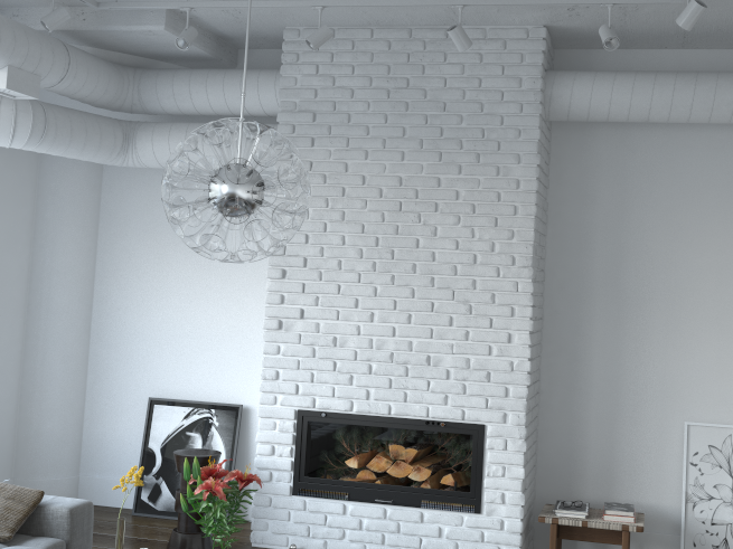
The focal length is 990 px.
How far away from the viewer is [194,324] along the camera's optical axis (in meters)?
7.01

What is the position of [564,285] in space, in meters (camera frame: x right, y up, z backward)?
(1.27, -0.07, -6.29)

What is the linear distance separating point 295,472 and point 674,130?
3168 mm

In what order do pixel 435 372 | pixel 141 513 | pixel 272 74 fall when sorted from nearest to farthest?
pixel 435 372 → pixel 272 74 → pixel 141 513

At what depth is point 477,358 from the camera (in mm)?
5857

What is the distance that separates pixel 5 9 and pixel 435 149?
283 centimetres

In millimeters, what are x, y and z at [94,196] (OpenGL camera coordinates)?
(-1919, 561, -7188)

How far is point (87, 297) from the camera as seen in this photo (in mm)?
7191

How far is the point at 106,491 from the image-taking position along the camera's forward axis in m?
7.14

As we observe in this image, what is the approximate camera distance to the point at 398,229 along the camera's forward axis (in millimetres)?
5999

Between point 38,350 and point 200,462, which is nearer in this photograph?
point 200,462

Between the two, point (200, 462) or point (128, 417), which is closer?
point (200, 462)

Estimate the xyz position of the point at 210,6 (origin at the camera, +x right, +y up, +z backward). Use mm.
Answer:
(-878, 1519, -5615)

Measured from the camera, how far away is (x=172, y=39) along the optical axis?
6.24m

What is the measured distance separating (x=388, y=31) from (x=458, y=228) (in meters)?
1.30

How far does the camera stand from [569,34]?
595 cm

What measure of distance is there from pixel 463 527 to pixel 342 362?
3.93ft

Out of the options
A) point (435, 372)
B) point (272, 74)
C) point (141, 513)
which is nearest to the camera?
point (435, 372)

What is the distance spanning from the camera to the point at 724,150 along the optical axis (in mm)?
6028

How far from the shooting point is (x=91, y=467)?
23.6ft

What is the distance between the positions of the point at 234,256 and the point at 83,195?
12.3 ft

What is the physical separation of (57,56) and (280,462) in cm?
275

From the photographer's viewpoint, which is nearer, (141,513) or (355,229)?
(355,229)
